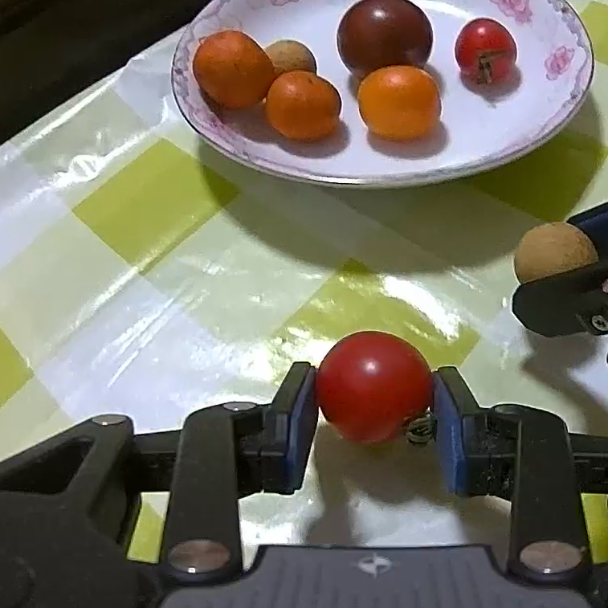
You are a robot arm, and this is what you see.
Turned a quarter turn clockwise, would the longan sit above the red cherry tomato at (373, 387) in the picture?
no
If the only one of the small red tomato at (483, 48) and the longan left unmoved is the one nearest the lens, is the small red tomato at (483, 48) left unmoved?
no
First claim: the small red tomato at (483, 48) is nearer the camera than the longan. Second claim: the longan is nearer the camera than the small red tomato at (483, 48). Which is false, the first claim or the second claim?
the first claim
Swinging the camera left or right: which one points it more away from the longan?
left
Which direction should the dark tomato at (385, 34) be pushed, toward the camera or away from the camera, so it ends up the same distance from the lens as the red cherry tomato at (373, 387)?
toward the camera
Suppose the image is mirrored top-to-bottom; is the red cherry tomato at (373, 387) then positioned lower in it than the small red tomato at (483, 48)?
no
